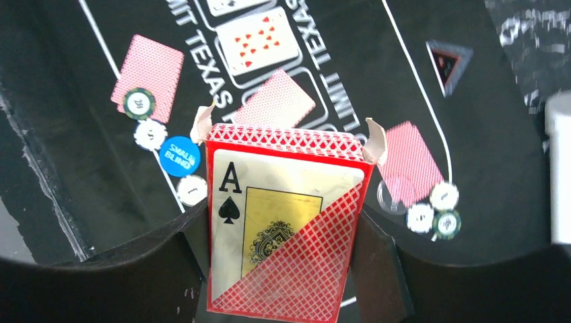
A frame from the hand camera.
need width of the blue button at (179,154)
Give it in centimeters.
About 4.9 centimeters across.

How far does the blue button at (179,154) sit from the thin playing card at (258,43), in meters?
That's roughly 0.170 meters.

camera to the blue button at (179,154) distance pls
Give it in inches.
Looks like 14.2 inches.

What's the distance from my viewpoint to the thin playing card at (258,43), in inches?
That's 14.3 inches.

